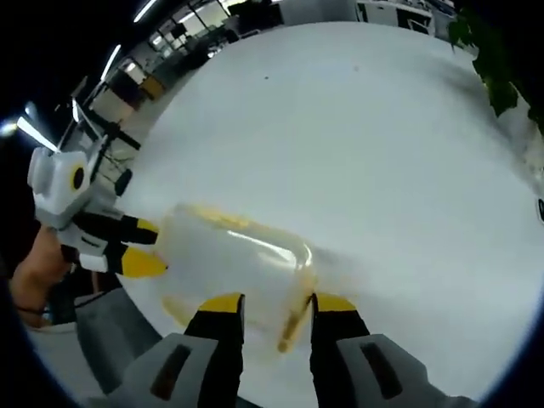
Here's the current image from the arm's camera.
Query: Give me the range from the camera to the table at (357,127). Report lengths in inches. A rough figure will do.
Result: 9 inches.
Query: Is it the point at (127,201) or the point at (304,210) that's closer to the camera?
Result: The point at (304,210).
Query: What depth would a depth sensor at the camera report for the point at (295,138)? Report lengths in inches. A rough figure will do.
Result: 10 inches.
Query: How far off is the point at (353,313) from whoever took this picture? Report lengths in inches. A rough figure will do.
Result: 3 inches.
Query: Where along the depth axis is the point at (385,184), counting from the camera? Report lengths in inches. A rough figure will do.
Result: 7 inches.
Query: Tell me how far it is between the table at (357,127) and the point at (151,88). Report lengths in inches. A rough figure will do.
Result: 191 inches.
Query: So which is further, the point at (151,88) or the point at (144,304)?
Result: The point at (151,88).
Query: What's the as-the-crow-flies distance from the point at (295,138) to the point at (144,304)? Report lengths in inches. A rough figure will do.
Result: 17 inches.
